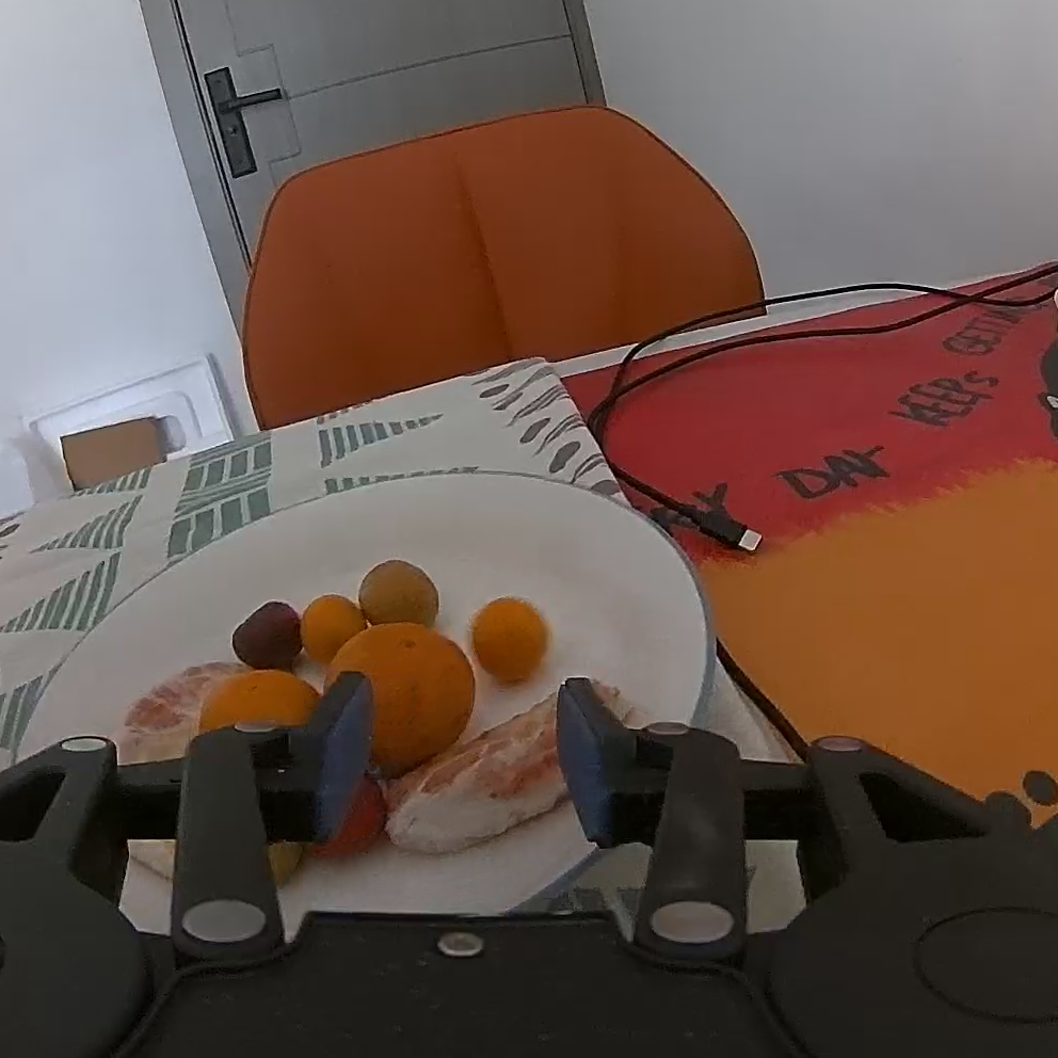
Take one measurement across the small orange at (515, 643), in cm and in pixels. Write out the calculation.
True size ~ 2.4 cm
Endpoints: (481, 609), (538, 667)
Size in the image = sqrt((538 - 481)**2 + (667 - 609)**2) = 81 px
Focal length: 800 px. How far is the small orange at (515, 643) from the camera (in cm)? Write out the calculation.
Distance = focal length * true size / size in the image = 800 * 2.4 / 81 = 23.7 cm
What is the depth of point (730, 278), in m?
0.673
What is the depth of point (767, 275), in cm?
113.6
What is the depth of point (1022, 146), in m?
0.534
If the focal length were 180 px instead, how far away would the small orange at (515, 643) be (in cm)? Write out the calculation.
Distance = focal length * true size / size in the image = 180 * 2.4 / 81 = 5.3 cm
